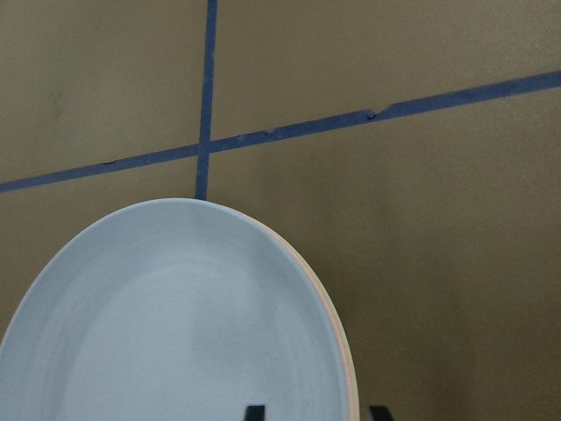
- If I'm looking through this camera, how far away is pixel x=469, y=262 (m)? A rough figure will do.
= 0.22
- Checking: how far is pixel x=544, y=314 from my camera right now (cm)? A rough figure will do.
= 20
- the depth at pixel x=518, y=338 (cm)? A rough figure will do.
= 20
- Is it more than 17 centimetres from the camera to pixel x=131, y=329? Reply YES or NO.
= YES
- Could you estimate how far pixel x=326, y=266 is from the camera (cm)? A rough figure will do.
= 25
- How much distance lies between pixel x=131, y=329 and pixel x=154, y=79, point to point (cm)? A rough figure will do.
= 21
